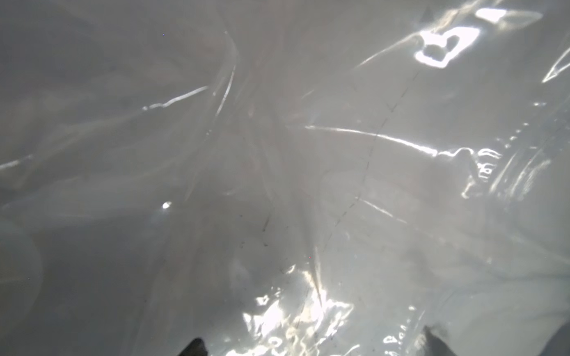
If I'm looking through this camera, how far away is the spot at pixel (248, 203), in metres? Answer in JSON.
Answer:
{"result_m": 0.165}
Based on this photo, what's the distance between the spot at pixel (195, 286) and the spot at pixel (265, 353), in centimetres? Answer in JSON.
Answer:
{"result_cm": 5.3}
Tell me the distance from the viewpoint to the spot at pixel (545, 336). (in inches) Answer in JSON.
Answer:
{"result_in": 8.2}
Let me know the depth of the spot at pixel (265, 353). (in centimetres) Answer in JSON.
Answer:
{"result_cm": 15.4}
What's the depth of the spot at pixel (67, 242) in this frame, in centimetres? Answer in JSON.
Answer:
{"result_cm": 14.0}
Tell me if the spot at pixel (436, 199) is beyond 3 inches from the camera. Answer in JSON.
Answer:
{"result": true}
